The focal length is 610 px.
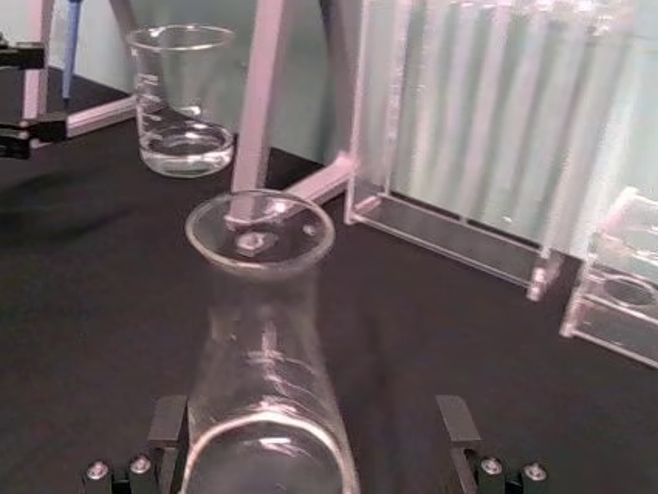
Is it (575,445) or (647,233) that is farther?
(647,233)

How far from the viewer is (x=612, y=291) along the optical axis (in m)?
0.403

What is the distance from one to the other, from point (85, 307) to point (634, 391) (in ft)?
1.068

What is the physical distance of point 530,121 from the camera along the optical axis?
0.438 meters

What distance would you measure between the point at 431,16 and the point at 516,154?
11.8 cm

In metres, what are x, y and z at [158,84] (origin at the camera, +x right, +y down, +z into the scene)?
(-0.142, -0.136, 0.494)

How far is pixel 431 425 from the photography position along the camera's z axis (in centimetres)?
32.1

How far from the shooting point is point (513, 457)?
1.009 ft

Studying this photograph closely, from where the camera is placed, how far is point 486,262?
44.1 cm

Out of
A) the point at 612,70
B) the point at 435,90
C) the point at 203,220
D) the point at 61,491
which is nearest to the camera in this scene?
the point at 203,220

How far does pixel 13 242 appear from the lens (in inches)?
17.16

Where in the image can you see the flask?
(257, 392)

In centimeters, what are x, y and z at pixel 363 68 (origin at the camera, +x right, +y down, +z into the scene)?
(2.3, -12.4, 42.2)

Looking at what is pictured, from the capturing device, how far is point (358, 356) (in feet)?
1.180

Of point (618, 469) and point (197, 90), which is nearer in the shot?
point (618, 469)

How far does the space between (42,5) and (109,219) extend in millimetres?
216

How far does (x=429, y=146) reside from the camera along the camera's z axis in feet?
1.636

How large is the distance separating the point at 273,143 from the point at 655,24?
348 mm
